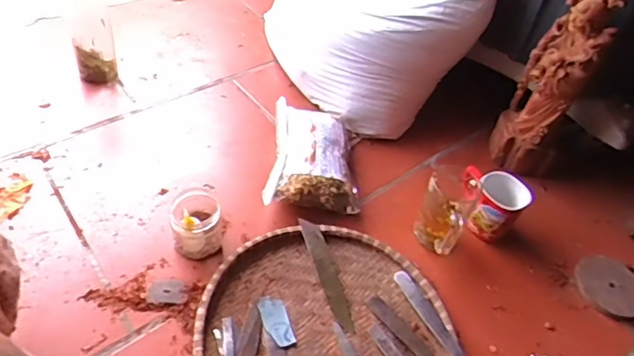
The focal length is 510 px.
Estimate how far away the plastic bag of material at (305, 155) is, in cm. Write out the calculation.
Opposite edges: (280, 97), (356, 214)
Real span ≈ 24.5 cm
Span in pixels = sqrt((356 - 280)^2 + (214 - 97)^2) = 140 px
Depth = focal length * real span / span in pixels = 510 * 24.5 / 140 = 89.2 cm
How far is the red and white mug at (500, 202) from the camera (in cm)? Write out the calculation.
Opposite edges: (519, 178), (472, 233)
Real span ≈ 11.7 cm
Span in pixels = sqrt((519 - 472)^2 + (233 - 178)^2) = 72 px
Depth = focal length * real span / span in pixels = 510 * 11.7 / 72 = 82.9 cm
